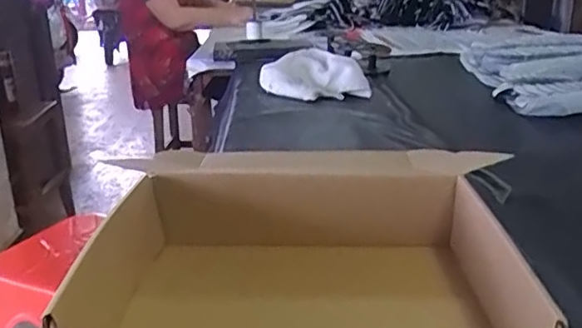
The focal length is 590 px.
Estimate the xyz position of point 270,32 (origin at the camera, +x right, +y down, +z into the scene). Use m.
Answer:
(-0.077, -0.500, 2.250)

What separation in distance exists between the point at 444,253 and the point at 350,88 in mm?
747

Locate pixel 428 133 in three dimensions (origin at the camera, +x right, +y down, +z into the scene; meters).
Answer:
(0.250, -0.055, 1.078)

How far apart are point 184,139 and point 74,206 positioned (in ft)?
1.810

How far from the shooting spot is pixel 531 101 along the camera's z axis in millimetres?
1268

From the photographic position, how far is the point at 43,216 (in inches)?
86.65

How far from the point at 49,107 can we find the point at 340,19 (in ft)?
3.803

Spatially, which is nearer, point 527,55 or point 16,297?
point 16,297

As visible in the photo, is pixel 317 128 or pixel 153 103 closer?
pixel 317 128

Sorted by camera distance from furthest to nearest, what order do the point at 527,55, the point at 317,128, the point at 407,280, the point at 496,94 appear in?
1. the point at 527,55
2. the point at 496,94
3. the point at 317,128
4. the point at 407,280

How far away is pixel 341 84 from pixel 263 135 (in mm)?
261

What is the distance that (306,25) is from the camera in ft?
6.702

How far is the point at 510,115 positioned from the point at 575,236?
600 millimetres

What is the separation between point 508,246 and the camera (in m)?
0.453

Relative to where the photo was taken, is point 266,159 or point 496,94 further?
point 496,94

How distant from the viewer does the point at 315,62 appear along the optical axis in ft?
4.628

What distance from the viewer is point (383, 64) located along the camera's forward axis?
1593 millimetres

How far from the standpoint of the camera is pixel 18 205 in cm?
215.7

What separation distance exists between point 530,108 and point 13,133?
175.4 centimetres

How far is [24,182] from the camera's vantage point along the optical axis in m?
2.160

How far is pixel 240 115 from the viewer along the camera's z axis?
1213mm

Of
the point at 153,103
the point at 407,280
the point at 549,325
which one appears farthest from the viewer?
the point at 153,103

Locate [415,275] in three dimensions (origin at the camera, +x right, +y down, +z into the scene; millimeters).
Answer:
(122, 110, 582)
